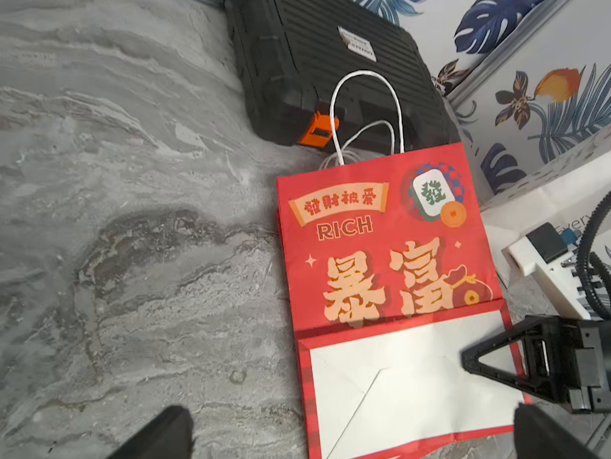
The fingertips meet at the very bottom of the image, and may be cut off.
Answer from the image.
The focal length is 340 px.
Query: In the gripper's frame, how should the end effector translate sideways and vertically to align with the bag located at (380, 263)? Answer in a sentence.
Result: To line the gripper up with the bag located at (380, 263) in its own frame, it should move 2.7 centimeters to the right and 9.1 centimeters down.
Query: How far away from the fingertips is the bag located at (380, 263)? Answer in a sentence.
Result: From the fingertips, the distance to the bag located at (380, 263) comes to 25.0 centimeters.
